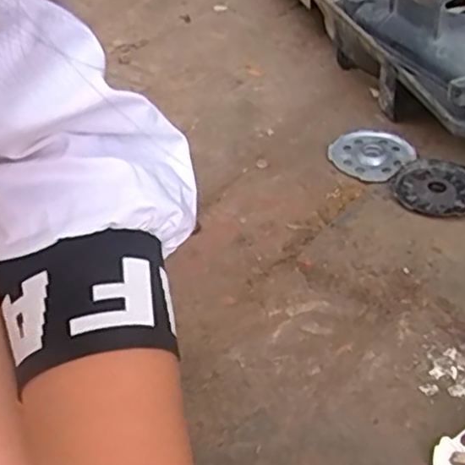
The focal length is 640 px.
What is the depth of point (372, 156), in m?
0.81
